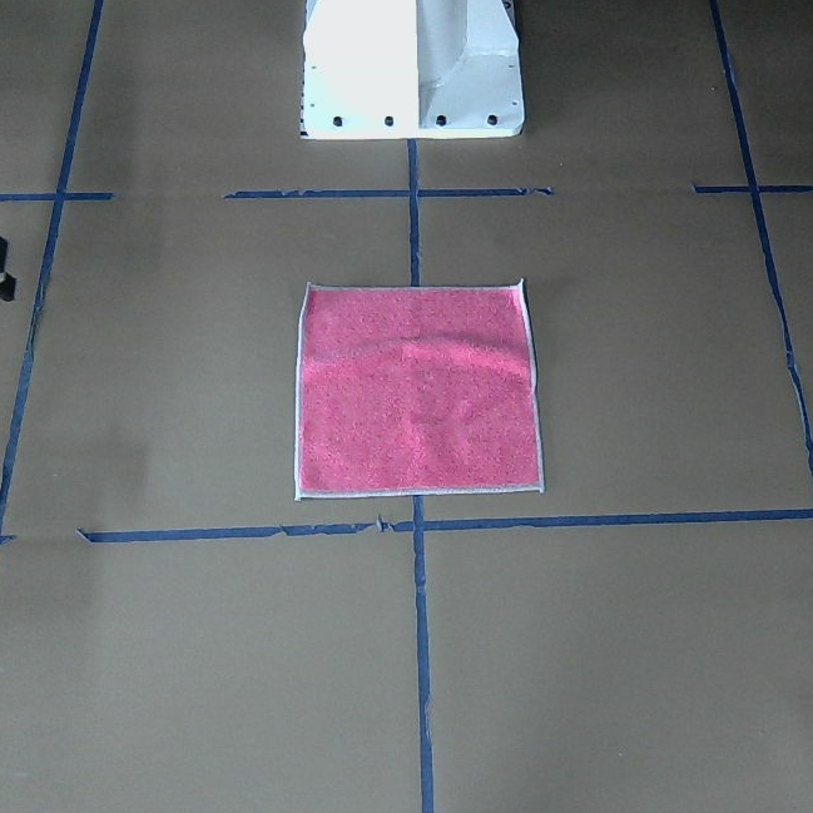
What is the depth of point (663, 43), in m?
1.11
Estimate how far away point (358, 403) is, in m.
0.90
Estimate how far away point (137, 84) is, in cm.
104.3
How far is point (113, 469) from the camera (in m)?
0.84
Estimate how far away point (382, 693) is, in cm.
77.5
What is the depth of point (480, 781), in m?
0.75
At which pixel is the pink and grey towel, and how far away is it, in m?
(401, 390), 0.887 m
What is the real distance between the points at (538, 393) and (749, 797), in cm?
42.0
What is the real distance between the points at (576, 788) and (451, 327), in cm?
46.6
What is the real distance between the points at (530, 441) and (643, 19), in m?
0.62
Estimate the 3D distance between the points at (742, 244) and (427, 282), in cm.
36.2
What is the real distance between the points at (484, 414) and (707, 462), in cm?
23.2
